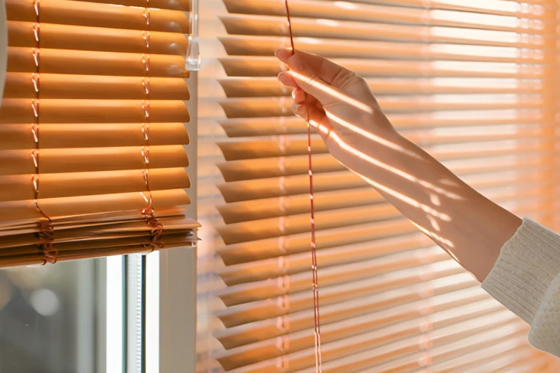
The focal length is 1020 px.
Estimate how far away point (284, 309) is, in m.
1.082
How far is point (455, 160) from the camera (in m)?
1.305
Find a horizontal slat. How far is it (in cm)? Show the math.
Pixel: (386, 49)
Opposite edges: (219, 38), (558, 54)
Apparent span = √((558 - 219)² + (54 - 38)²) = 339 px
True span ≈ 39.5 cm
Distance = focal length · true span / apparent span = 1020 · 39.5 / 339 = 118.8 cm
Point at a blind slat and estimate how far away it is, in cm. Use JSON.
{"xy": [78, 159], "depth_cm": 91.4}
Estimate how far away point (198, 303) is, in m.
1.048
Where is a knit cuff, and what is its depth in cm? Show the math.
Pixel: (527, 268)
Opposite edges: (505, 306), (550, 230)
Apparent span = √((550 - 505)² + (306 - 230)²) = 88 px
True span ≈ 7.8 cm
Distance = focal length · true span / apparent span = 1020 · 7.8 / 88 = 90.4 cm
